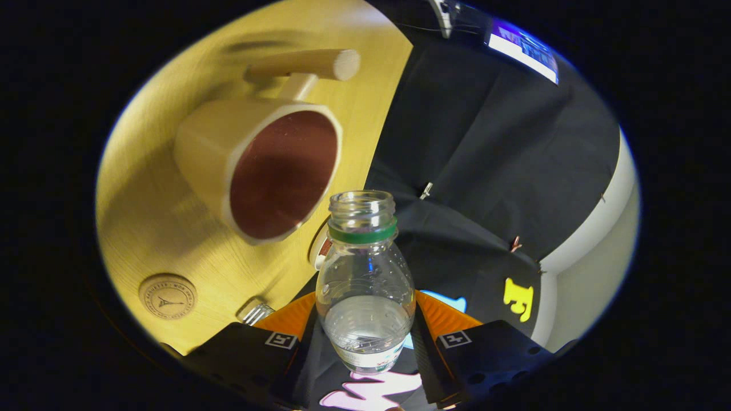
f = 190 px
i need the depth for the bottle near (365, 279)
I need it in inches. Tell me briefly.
The bottle near (365, 279) is at a depth of 3.7 in.
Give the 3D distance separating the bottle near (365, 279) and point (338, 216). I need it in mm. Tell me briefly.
The 3D distance between the bottle near (365, 279) and point (338, 216) comes to 41 mm.
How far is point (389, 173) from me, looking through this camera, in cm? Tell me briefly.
Point (389, 173) sits 111.4 cm from the camera.
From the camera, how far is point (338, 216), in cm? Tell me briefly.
Point (338, 216) has a depth from the camera of 9.0 cm.
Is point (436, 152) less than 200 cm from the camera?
Yep.
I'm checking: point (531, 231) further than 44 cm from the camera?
Yep.
